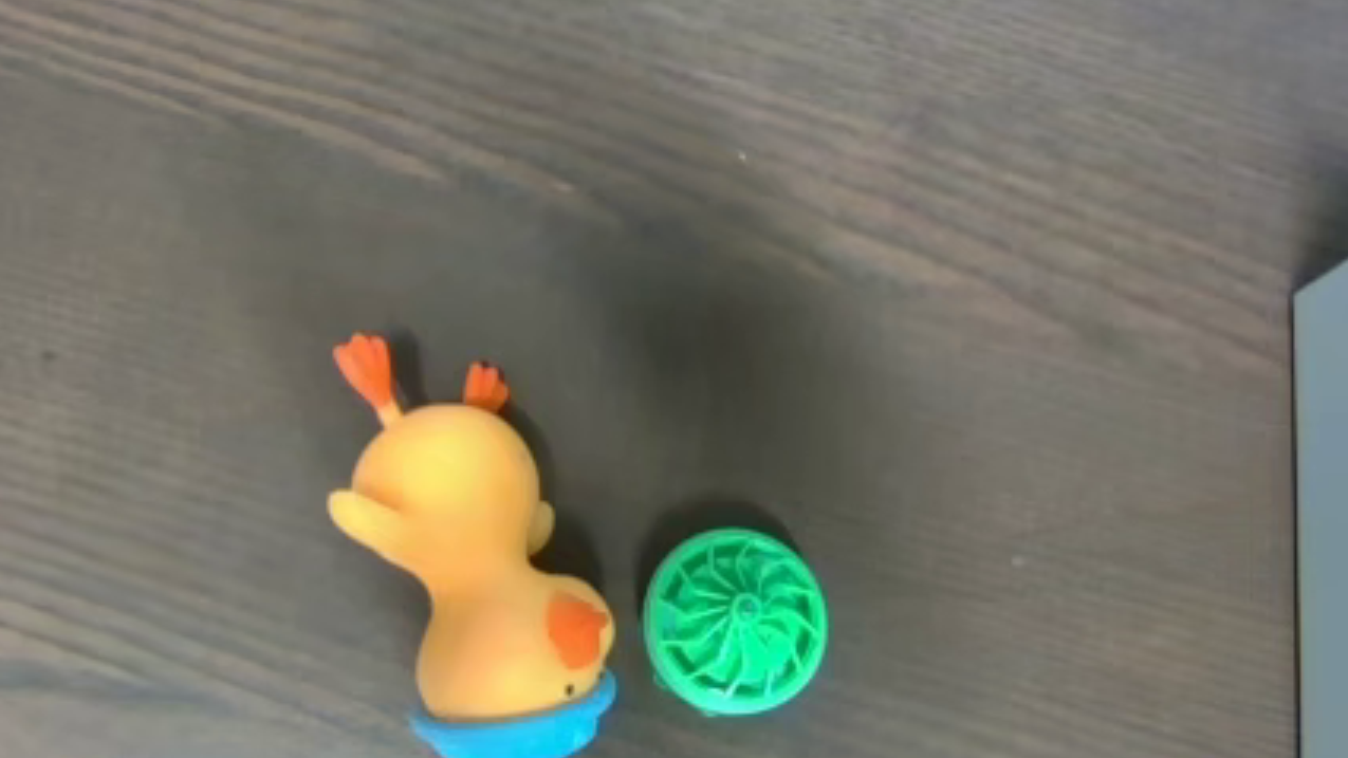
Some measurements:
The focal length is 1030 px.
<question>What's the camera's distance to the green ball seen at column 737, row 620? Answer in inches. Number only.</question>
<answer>11.1</answer>
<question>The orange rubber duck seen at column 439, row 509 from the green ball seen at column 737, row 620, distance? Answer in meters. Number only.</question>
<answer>0.086</answer>
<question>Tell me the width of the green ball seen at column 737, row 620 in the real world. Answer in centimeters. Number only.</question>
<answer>5.0</answer>
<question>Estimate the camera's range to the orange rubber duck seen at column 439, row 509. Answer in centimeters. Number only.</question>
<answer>26.8</answer>
